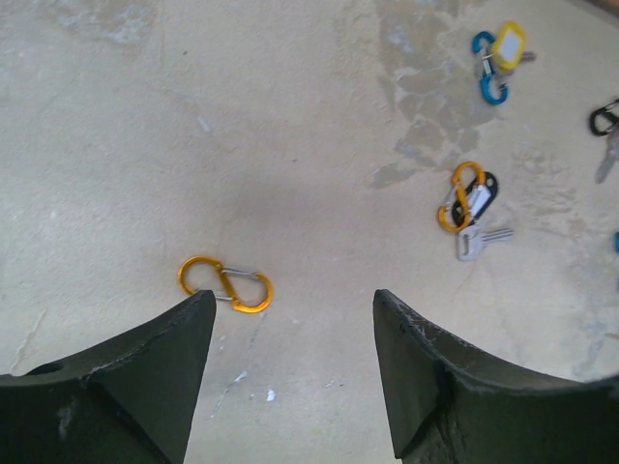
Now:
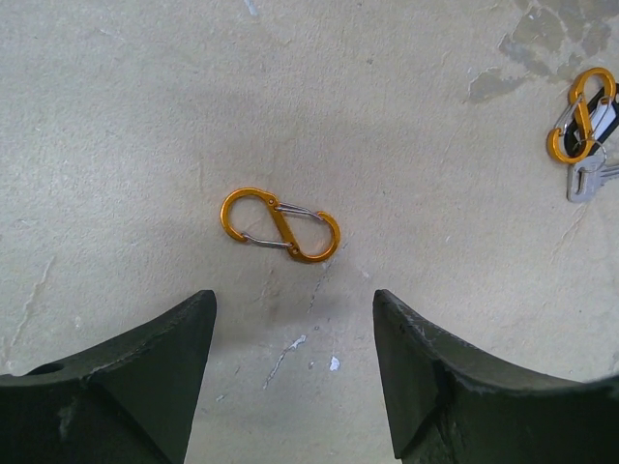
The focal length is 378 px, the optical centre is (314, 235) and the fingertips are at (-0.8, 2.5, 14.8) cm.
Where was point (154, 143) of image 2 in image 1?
[129, 223]
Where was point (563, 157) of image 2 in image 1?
[450, 227]
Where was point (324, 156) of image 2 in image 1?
[260, 230]
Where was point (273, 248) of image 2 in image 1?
[219, 302]
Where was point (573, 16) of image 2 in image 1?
[449, 125]
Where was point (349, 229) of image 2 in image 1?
[281, 286]
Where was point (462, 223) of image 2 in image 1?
[373, 279]
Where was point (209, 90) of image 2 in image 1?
[172, 184]
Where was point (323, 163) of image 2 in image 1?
[259, 236]
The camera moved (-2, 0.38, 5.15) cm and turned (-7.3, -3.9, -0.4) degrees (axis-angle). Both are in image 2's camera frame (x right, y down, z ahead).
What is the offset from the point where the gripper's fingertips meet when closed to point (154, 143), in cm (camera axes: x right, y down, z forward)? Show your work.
In image 1: (129, 223)
Lens distortion: small
Without the rotation = (129, 223) rotated by (7.3, 3.9, 0.4) degrees = (158, 174)
Parallax in y = 174 − 143 = 31 px
Pixels from centre = 174 − 235 = -61 px
Depth = (focal length × move down − pixels from centre × move ahead) / parallax = (378 × 0.38 − (-61) × 5.15) / 31 = (143.64 − (-314.15)) / 31 = 457.79 / 31 = 14.8 cm
Right of the camera = (x − centre x) × depth / focal length = (154 − 314) × 14.8 / 378 = -6.3 cm
Down from the camera = (y − centre y) × depth / focal length = (143 − 235) × 14.8 / 378 = -3.6 cm
From the fingertips = (right, down, depth) − fingertips = (-6.3, -3.6, 14.8) − (-0.8, 2.5, 14.8) = (-5.5, -6.1, 0.0) cm
Would closing now pinch that exact spot? no
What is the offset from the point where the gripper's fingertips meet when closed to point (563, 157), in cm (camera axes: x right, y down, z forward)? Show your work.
In image 1: (450, 227)
Lens distortion: small
Without the rotation = (450, 227) rotated by (7.3, 3.9, 0.4) degrees = (482, 179)
Parallax in x = 482 − 563 = -81 px
Pixels from centre = 482 − 314 = 168 px
Depth = (focal length × move right − pixels from centre × move ahead) / parallax = (378 × (-2) − 168 × 5.15) / (-81) = (-756 − 865.2) / (-81) = -1621.2 / (-81) = 20.0 cm
Right of the camera ≈ 13.4 cm
Down from the camera ≈ -4.2 cm
From the fingertips = (right, down, depth) − fingertips = (13.4, -4.2, 20.0) − (-0.8, 2.5, 14.8) = (14.2, -6.7, 5.2) cm
Would closing now pinch that exact spot? no
